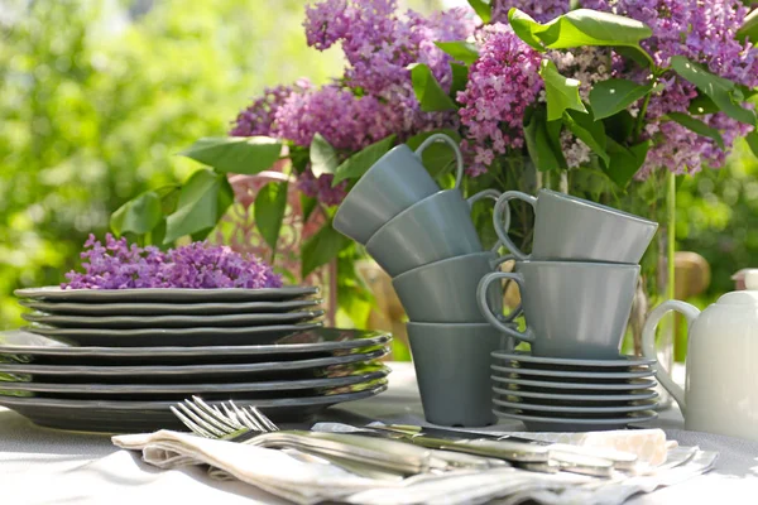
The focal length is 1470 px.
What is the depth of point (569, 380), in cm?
98.0
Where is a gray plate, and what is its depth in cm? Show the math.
Location: (167, 296)
Opposite edges: (15, 293), (316, 291)
Size in pixels = sqrt((316 - 15)^2 + (293 - 291)^2) = 301 px
Actual size ≈ 20.9 cm
Distance = focal length * actual size / size in pixels = 1470 * 20.9 / 301 = 102.1 cm
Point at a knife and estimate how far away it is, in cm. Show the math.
Location: (551, 447)
Opposite edges: (372, 424), (634, 460)
Size in pixels = sqrt((634 - 372)^2 + (460 - 424)^2) = 264 px
Actual size ≈ 15.1 cm
Distance = focal length * actual size / size in pixels = 1470 * 15.1 / 264 = 84.1 cm
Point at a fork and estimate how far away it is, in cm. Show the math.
Location: (322, 442)
Opposite edges: (171, 409), (502, 465)
Size in pixels = sqrt((502 - 171)^2 + (465 - 409)^2) = 336 px
Actual size ≈ 19.2 cm
Distance = focal length * actual size / size in pixels = 1470 * 19.2 / 336 = 84.0 cm
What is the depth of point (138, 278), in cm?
109.7
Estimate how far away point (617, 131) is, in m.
1.121
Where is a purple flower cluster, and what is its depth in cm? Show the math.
Location: (167, 267)
Opposite edges: (66, 274), (281, 279)
Size in pixels = sqrt((281 - 66)^2 + (279 - 274)^2) = 215 px
Actual size ≈ 15.9 cm
Distance = focal length * actual size / size in pixels = 1470 * 15.9 / 215 = 108.7 cm
